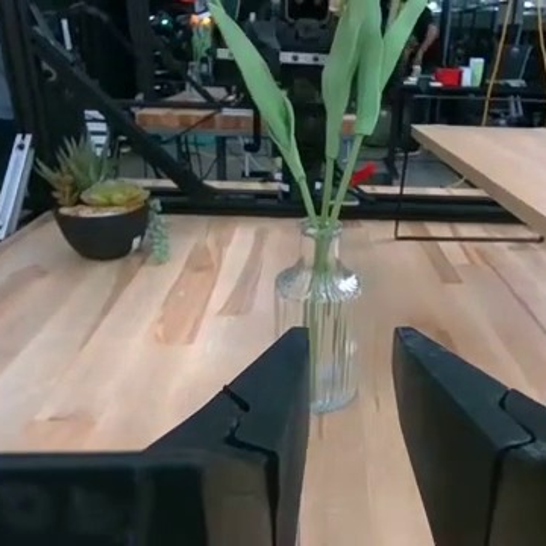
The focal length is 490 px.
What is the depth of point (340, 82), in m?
0.29
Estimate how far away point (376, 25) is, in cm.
28.1
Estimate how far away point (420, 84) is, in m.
3.75
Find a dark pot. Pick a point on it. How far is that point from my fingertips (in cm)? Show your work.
Where the fingertips would meet: pixel (363, 352), depth ≈ 10.9 cm
Dark pot: pixel (100, 235), depth ≈ 52.2 cm
Ahead = object depth - fingertip depth = 52.2 - 10.9 = 41.3 cm
Right of the fingertips ≈ -23.9 cm
Down from the fingertips ≈ -5.3 cm
Distance = √(ahead² + right² + down²) = √(41.3² + (-23.9)² + (-5.3)²) = 48.0 cm
